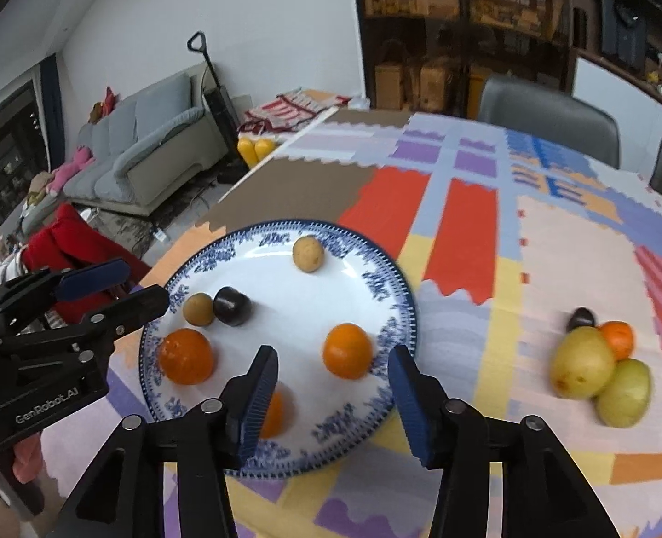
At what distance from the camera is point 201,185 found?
1.924 m

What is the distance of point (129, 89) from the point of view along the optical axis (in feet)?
6.031

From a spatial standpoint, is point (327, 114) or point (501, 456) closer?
point (501, 456)

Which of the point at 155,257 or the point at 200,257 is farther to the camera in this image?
the point at 155,257

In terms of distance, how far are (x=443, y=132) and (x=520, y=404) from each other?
0.432 m

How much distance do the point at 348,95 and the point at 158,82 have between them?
5.590 ft

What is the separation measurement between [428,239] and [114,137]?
3.119 m

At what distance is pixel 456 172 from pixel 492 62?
101.6cm

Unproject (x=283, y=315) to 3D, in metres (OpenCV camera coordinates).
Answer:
(-0.036, 0.035, 0.210)

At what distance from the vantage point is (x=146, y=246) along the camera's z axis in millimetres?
1549

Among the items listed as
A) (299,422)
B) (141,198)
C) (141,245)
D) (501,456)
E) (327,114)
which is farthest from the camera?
(141,245)

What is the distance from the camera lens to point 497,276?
21.2 centimetres

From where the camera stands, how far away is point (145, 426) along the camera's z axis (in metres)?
0.062

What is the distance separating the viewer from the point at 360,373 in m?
0.162

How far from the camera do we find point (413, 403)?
7.9cm

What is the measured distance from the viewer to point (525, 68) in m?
0.742

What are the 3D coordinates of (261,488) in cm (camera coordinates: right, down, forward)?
(-4.3, 13.2, 13.0)

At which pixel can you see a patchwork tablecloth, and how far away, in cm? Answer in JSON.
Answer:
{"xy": [572, 253], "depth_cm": 21.5}
